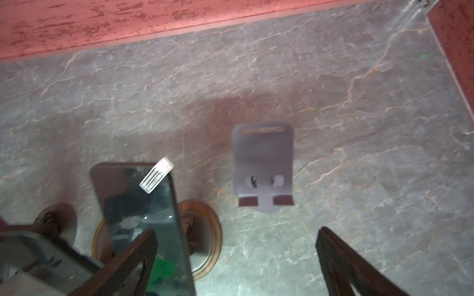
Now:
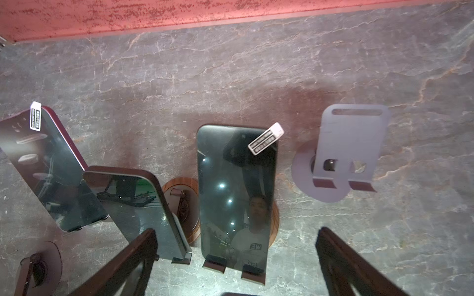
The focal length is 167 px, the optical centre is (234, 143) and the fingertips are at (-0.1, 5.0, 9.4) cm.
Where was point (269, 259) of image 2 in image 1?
[214, 280]
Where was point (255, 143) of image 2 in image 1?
[146, 181]
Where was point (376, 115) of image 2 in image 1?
[282, 131]
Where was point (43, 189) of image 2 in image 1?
out of view
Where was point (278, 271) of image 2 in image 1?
[222, 291]
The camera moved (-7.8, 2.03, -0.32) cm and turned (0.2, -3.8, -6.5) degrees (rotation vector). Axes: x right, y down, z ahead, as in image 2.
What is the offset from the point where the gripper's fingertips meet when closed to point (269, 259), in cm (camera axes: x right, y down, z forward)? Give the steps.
Same point in image 1: (214, 280)
Lens distortion: small
Corrected for the turn = (214, 280) rotated by (-0.2, 3.8, 6.5) degrees = (210, 277)
Parallax in x = 210 − 269 = -59 px
Pixels from centre = 210 − 234 = -24 px
Depth = (focal length × move right − pixels from centre × move ahead) / parallax = (167 × (-7.8) − (-24) × (-0.32)) / (-59) = (-1302.6 − 7.68) / (-59) = -1310.28 / (-59) = 22.2 cm
Right of the camera ≈ 4.7 cm
Down from the camera ≈ 14.5 cm
From the fingertips = (right, down, depth) − fingertips = (4.7, 14.5, 22.2) − (-0.1, 5.0, 9.4) = (4.8, 9.5, 12.8) cm
If I closed now, would that point be between the fingertips? no
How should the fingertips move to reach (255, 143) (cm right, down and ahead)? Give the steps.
Same point in image 1: (146, 181)
Lens distortion: small
Corrected for the turn = (146, 181) rotated by (-0.2, 3.8, 6.5) degrees = (156, 171)
Parallax in x = 156 − 255 = -99 px
Pixels from centre = 156 − 234 = -78 px
Depth = (focal length × move right − pixels from centre × move ahead) / parallax = (167 × (-7.8) − (-78) × (-0.32)) / (-99) = (-1302.6 − 24.96) / (-99) = -1327.56 / (-99) = 13.4 cm
Right of the camera = (x − centre x) × depth / focal length = (255 − 234) × 13.4 / 167 = 1.7 cm
Down from the camera = (y − centre y) × depth / focal length = (143 − 143) × 13.4 / 167 = 0.0 cm
From the fingertips = (right, down, depth) − fingertips = (1.7, 0.0, 13.4) − (-0.1, 5.0, 9.4) = (1.8, -5.0, 4.0) cm
If I closed now, would that point be between the fingertips? no
